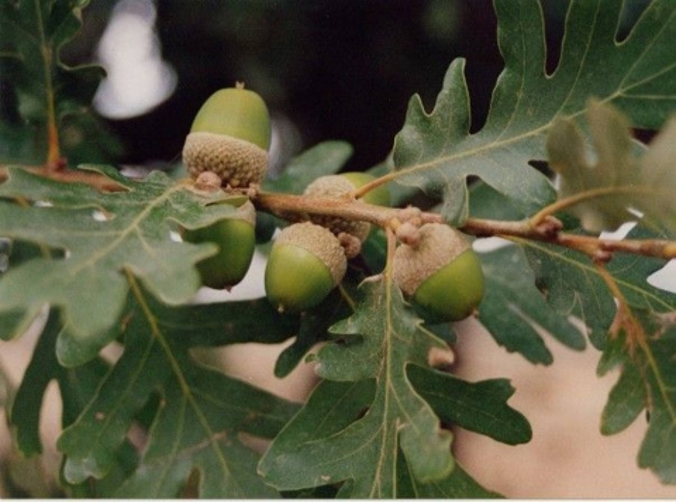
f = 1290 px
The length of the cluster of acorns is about 2.9 inches.
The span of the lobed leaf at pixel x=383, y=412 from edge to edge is 2.2 inches.
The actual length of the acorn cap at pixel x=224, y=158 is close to 0.8 inches.
